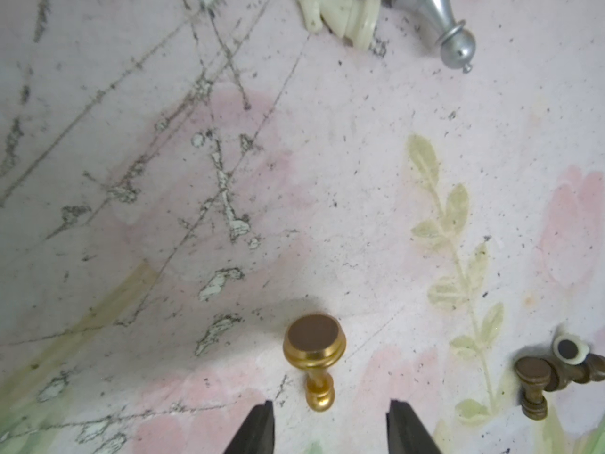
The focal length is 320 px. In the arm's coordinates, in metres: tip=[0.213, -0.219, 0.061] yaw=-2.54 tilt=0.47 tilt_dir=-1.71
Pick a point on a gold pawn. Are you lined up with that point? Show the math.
Gold pawn: pixel (315, 355)
Where the gripper would land: (308, 376)
Error right in the picture ≈ 0.002 m
Error up in the picture ≈ 0.008 m
Picture right, in the arm's axes = (cos(yaw), sin(yaw)) = (cos(-2.54), sin(-2.54)) = (-0.824, -0.566)
Picture up, in the arm's axes = (-sin(yaw), cos(yaw)) = (0.566, -0.824)
Move = error right × picture right + error up × picture up = 0.002 × (-0.824, -0.566) + 0.008 × (0.566, -0.824) = (0.003, -0.008) m
Target = tip + move = (0.213, -0.219) + (0.003, -0.008) = (0.216, -0.227) m
Distance to move = √(0.003² + (-0.008)²) = 0.009 m
Lined up (within 0.02 m)? 0.009 < 0.02, so yes
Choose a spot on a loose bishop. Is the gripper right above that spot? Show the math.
Loose bishop: pixel (437, 12)
Where the gripper would land: (308, 376)
Error right in the picture ≈ 0.051 m
Error up in the picture ≈ 0.127 m
Picture right, in the arm's axes = (cos(yaw), sin(yaw)) = (cos(-2.54), sin(-2.54)) = (-0.824, -0.566)
Picture up, in the arm's axes = (-sin(yaw), cos(yaw)) = (0.566, -0.824)
Move = error right × picture right + error up × picture up = 0.051 × (-0.824, -0.566) + 0.127 × (0.566, -0.824) = (0.030, -0.134) m
Target = tip + move = (0.213, -0.219) + (0.030, -0.134) = (0.243, -0.353) m
Distance to move = √(0.030² + (-0.134)²) = 0.137 m
Lined up (within 0.02 m)? 0.137 ≥ 0.02, so no
